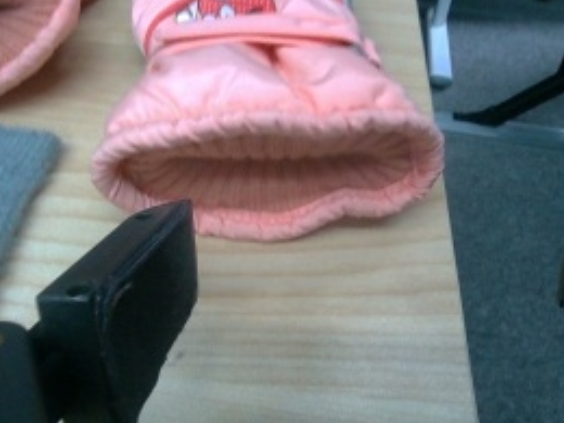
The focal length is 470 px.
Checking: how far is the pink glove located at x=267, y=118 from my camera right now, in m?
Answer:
0.119 meters
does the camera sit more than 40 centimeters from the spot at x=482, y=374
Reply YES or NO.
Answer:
YES
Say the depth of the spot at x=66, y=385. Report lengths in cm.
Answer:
6.8 centimeters
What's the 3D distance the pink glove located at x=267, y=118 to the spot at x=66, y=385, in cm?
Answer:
7.5 centimeters
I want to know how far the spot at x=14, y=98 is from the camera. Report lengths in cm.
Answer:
20.3 centimeters
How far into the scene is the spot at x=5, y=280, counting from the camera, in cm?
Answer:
14.4 centimeters
